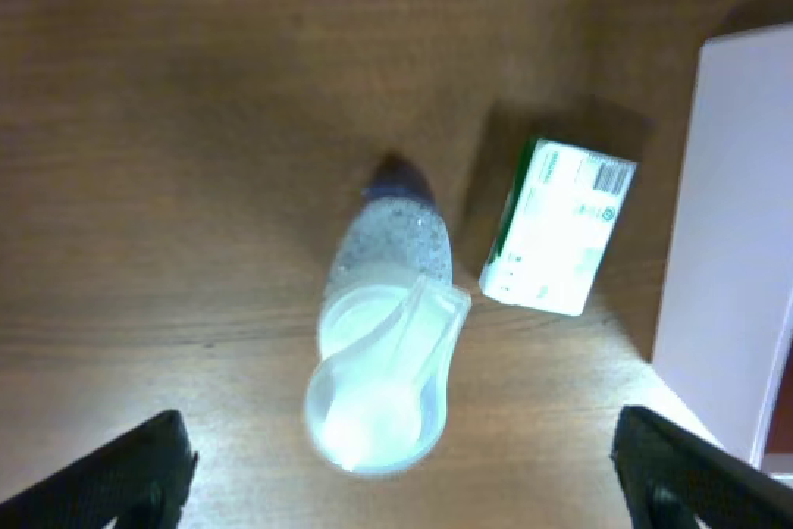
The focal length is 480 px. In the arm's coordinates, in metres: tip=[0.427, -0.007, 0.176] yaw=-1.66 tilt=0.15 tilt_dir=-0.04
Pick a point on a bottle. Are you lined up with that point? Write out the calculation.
Bottle: at (366, 382)
Going straight down, the gripper lands at: (406, 367)
Offset right in the picture ≈ -0.010 m
Offset up in the picture ≈ -0.003 m
Picture right, in the arm's axes = (cos(yaw), sin(yaw)) = (cos(-1.66), sin(-1.66)) = (-0.089, -0.996)
Picture up, in the arm's axes = (-sin(yaw), cos(yaw)) = (0.996, -0.089)
Move = offset right · picture right + offset up · picture up = -0.010 · (-0.089, -0.996) + (-0.003) · (0.996, -0.089) = (-0.002, 0.010) m
Goal = tip + move = (0.427, -0.007) + (-0.002, 0.010) = (0.425, 0.003) m
Distance to move = √((-0.002)² + 0.010²) = 0.010 m
Lined up (within 0.02 m)? 0.010 < 0.02, so yes
